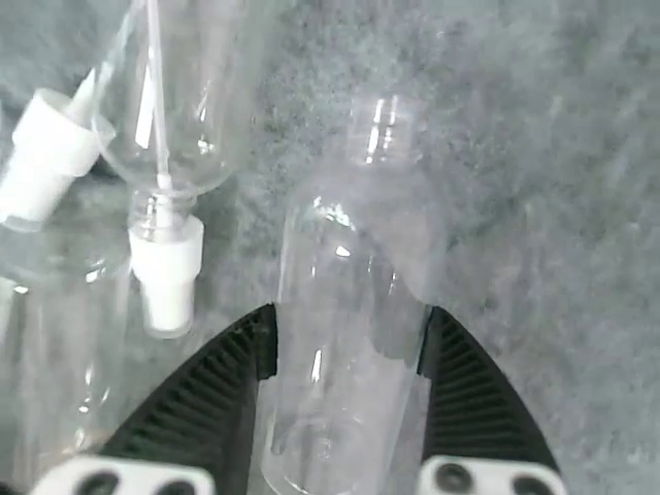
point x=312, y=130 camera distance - 6.1 inches
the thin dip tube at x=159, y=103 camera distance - 5.9 inches
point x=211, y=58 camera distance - 5.8 inches
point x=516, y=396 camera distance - 3.8 inches
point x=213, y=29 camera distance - 5.7 inches
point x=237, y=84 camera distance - 5.9 inches
